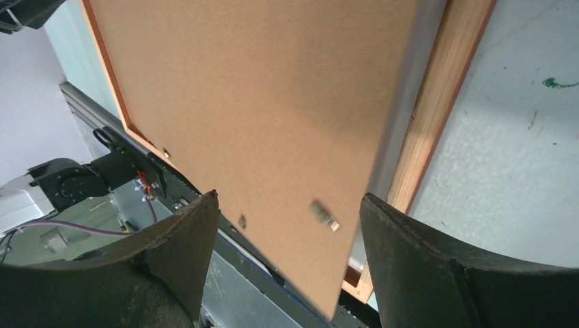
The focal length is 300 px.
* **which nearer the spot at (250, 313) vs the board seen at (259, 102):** board seen at (259, 102)
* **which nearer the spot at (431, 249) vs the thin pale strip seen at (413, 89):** spot at (431, 249)
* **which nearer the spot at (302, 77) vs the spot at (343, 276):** spot at (302, 77)
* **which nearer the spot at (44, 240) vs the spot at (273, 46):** spot at (273, 46)
